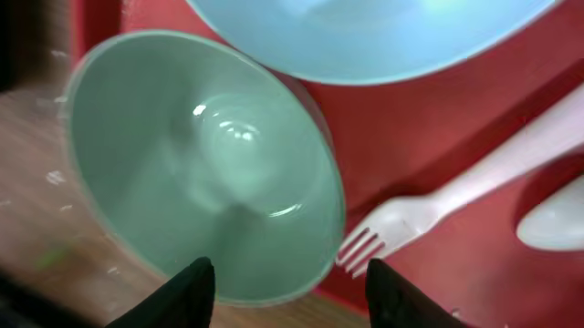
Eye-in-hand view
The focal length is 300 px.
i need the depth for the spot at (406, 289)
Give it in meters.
Roughly 0.071m from the viewpoint.
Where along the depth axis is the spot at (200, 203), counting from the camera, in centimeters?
Its depth is about 16.7cm.
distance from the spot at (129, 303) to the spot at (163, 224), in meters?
Roughly 0.164m in a straight line.
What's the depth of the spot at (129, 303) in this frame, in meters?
Roughly 0.265m.
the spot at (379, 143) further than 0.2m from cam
no
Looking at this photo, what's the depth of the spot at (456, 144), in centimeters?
12.9cm or so.
